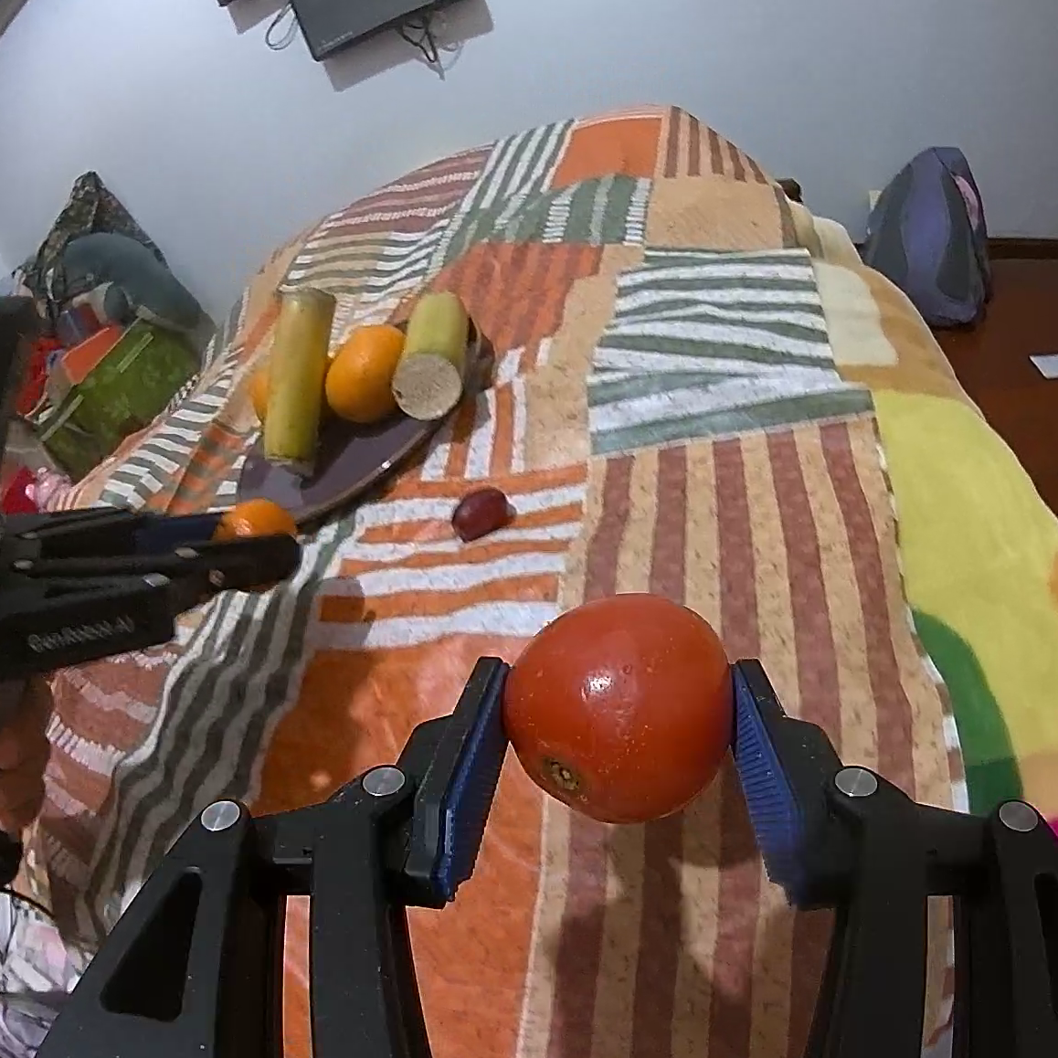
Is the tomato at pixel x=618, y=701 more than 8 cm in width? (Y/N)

N

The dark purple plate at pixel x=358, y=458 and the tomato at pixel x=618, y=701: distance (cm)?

27.9 cm

